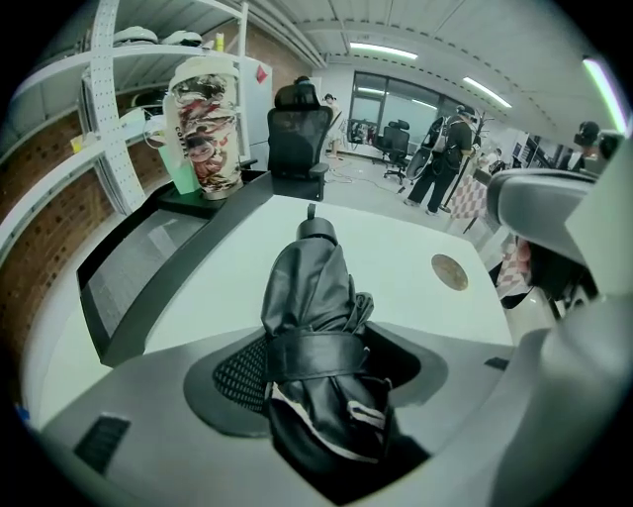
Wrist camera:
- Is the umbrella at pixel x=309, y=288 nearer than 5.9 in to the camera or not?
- Yes.
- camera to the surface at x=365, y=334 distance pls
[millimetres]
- 86 mm.
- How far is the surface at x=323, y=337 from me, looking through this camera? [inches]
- 2.8 in.
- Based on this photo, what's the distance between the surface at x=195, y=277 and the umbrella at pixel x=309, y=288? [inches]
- 4.9 in.
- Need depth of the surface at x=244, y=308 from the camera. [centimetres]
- 11.3 cm.
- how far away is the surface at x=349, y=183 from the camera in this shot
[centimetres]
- 238.8 cm.
